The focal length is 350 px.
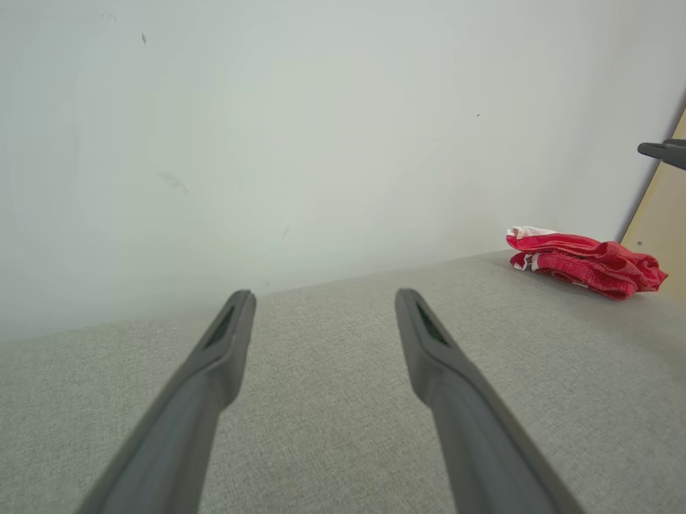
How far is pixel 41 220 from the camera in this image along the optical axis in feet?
1.23

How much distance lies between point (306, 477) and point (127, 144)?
15.70 inches

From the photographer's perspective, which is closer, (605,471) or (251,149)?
(605,471)

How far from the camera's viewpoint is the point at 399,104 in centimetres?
57.0

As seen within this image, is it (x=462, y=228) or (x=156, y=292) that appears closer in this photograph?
(x=156, y=292)

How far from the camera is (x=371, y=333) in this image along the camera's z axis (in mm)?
312

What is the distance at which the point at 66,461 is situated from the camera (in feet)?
0.58

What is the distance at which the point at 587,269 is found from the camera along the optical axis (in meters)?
0.44

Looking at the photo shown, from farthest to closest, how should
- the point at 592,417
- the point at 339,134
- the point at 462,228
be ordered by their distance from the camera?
the point at 462,228 → the point at 339,134 → the point at 592,417

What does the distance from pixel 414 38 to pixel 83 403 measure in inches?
23.74

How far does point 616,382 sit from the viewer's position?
29.3 centimetres

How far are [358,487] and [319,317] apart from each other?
0.524ft

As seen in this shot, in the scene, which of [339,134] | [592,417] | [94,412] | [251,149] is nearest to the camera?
[94,412]

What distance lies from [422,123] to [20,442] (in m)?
0.63

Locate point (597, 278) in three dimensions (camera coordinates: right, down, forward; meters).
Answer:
(0.305, 0.026, 0.441)

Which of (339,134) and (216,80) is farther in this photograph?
(339,134)

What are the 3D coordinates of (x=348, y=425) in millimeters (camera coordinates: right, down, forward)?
(3, 105, 220)

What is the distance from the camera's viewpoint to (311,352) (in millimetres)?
281

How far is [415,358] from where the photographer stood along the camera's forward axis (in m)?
0.08

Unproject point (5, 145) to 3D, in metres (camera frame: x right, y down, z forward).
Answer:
(-0.354, -0.117, 0.329)

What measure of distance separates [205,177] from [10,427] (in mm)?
340

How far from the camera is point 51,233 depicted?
38.6 centimetres

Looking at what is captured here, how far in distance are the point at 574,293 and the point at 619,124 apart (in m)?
0.71
